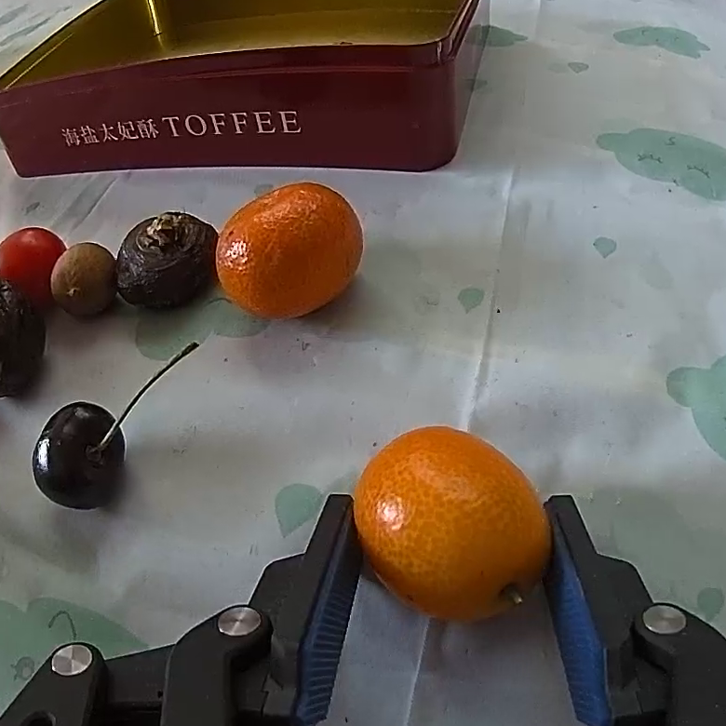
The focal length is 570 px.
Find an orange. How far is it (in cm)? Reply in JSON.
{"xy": [453, 526], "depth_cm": 9.8}
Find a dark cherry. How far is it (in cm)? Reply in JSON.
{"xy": [76, 472], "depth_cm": 11.6}
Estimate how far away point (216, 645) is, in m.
0.070
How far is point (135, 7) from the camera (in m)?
0.287
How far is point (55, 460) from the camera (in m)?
0.116
